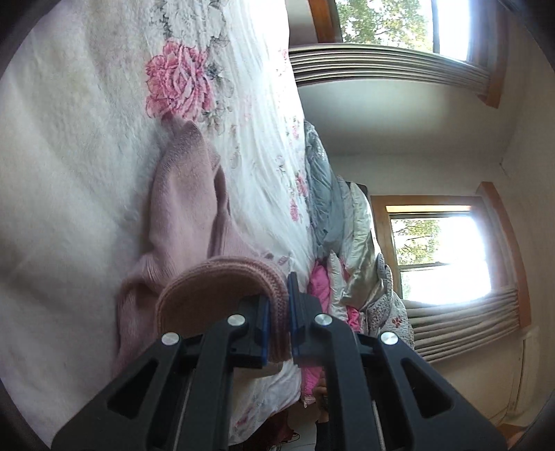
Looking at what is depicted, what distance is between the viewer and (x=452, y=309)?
1.09 m

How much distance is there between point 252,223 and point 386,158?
2196 millimetres

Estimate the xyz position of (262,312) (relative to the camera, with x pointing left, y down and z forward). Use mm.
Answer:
(7, 36, 86)

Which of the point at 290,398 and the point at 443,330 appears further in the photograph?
the point at 443,330

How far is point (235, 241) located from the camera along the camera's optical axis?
34.4 centimetres

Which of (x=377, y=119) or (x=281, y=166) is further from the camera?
(x=377, y=119)

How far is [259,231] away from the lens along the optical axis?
0.47 metres

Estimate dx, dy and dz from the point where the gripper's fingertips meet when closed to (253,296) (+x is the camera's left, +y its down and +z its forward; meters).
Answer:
(0.012, -0.001, -0.032)

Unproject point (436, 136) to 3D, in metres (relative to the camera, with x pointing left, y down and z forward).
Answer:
(-1.692, -0.986, 1.671)

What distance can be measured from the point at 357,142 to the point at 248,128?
1.99 m

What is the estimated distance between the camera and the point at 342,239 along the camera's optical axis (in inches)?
47.76

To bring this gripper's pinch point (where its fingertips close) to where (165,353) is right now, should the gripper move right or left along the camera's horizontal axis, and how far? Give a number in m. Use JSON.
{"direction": "left", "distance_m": 0.039}

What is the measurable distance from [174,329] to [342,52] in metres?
1.81

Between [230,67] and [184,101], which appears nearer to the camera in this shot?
[184,101]

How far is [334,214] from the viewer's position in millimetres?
1233

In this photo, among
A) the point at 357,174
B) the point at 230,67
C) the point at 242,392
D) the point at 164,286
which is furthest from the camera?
the point at 357,174

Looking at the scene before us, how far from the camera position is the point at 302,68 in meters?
1.32

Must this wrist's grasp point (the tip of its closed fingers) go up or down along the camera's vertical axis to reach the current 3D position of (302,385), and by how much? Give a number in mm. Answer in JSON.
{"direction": "down", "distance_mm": 698}

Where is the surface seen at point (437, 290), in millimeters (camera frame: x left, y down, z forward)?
(-1346, 531, 1382)

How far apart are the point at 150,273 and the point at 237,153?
0.27 metres

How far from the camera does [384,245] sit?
1.63 m

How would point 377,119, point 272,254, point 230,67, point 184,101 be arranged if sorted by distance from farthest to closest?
point 377,119 > point 272,254 > point 230,67 > point 184,101

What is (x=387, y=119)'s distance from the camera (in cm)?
167.3

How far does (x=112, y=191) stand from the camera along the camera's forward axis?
0.12 meters

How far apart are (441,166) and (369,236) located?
171.7 centimetres

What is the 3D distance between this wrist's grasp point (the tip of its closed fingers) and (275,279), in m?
0.03

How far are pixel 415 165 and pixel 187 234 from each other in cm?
246.4
